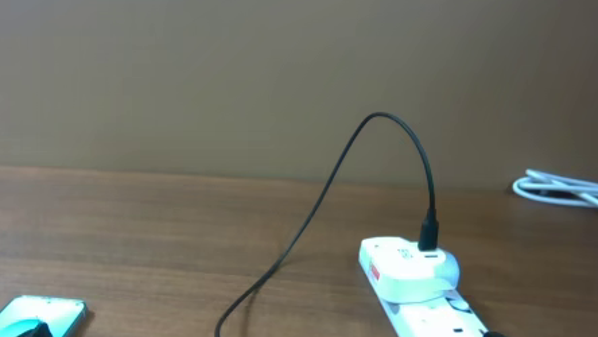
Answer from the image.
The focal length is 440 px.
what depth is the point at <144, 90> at about 0.598 meters
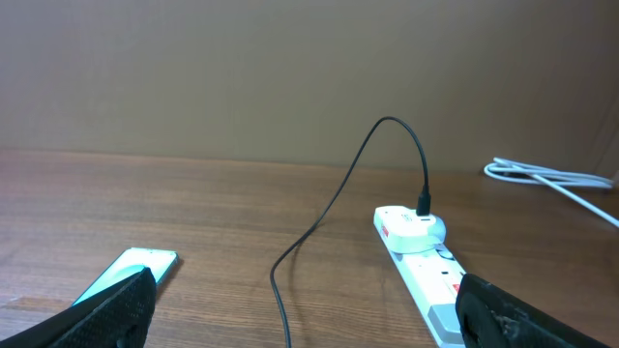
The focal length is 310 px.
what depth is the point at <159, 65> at about 0.586 meters
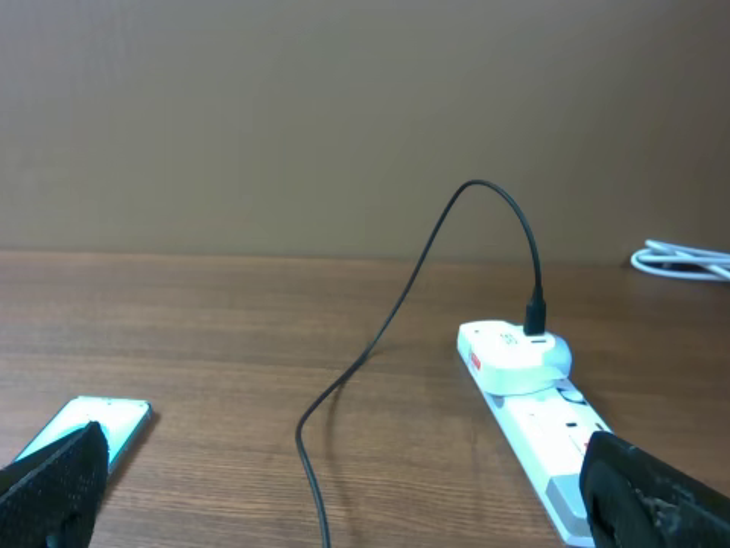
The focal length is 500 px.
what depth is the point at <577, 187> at about 0.601 meters
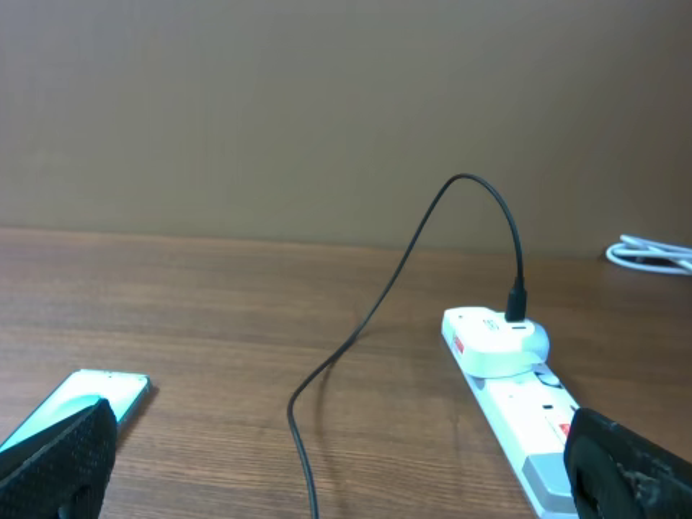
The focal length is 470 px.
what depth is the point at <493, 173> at about 0.596 meters
